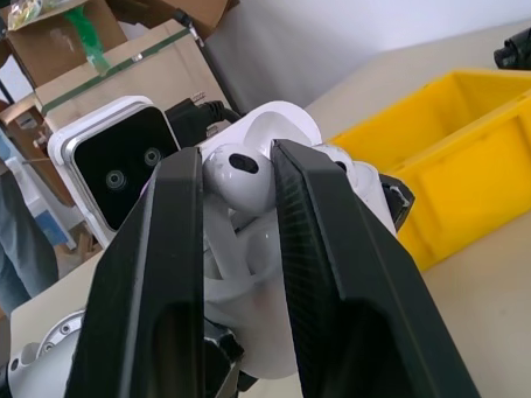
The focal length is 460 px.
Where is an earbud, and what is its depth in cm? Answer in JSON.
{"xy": [237, 173], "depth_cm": 9.4}
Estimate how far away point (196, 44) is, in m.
1.201
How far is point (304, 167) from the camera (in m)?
0.080
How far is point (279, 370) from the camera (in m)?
0.103
